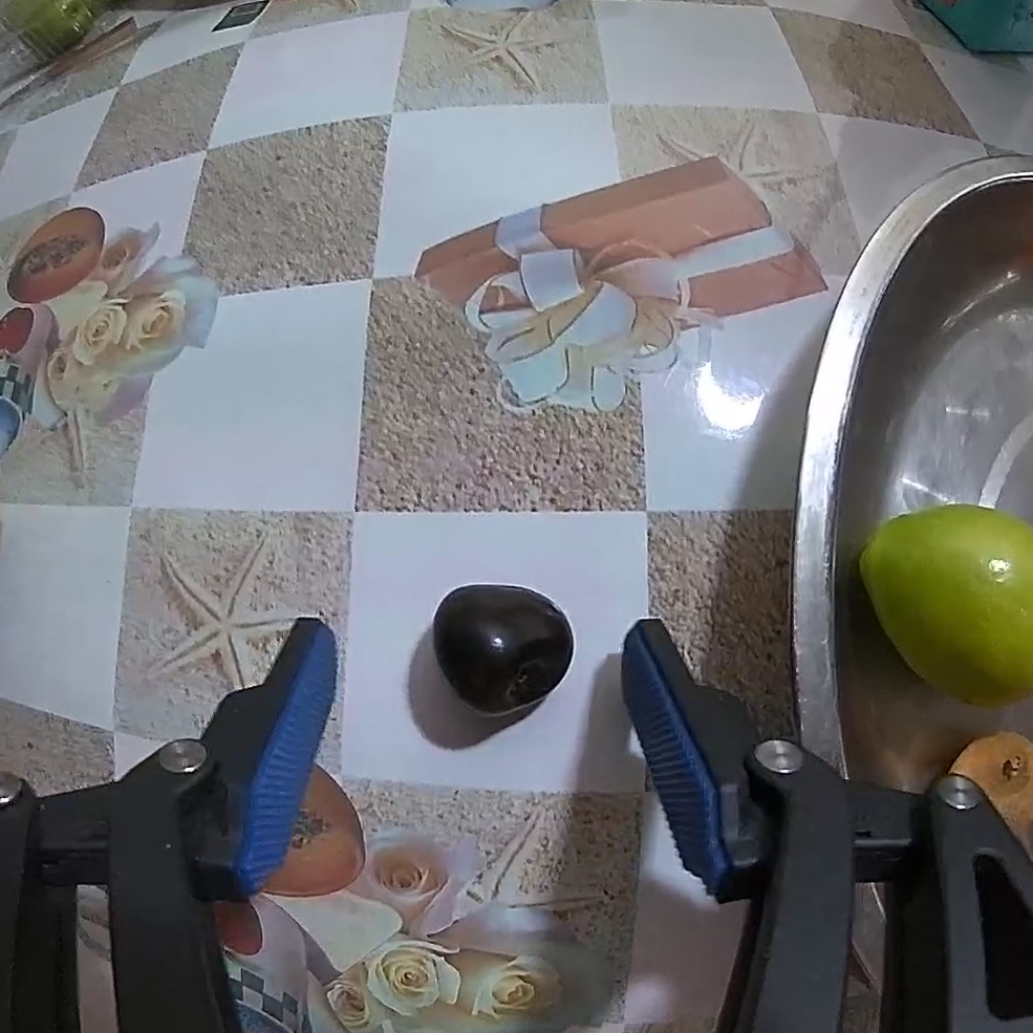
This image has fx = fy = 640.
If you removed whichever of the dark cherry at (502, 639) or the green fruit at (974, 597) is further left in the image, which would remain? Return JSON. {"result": "the green fruit"}
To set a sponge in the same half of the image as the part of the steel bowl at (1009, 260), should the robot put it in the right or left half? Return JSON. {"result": "right"}
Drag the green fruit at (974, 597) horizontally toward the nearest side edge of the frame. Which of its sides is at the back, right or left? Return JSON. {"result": "left"}
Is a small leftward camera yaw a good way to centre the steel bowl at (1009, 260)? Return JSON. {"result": "no"}
